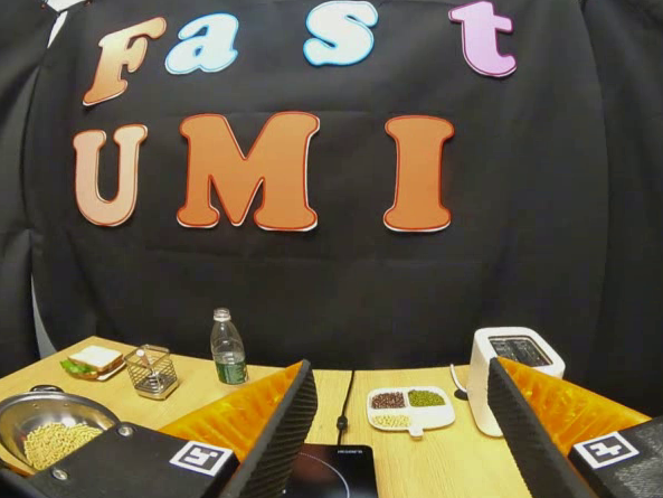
**Estimate how far the surface at (202, 11) lies from the surface at (432, 315) in the physical scene.
[a] 238.1 cm [b] 119.1 cm**
b

**How far apart are the surface at (423, 270) and the surface at (609, 414) in real space, point to point?
[a] 78.8 cm [b] 51.8 cm**
a

**distance from the surface at (333, 45) to the surface at (371, 143)?
[a] 54.8 cm [b] 19.1 cm [c] 11.3 cm [d] 32.4 cm**
d

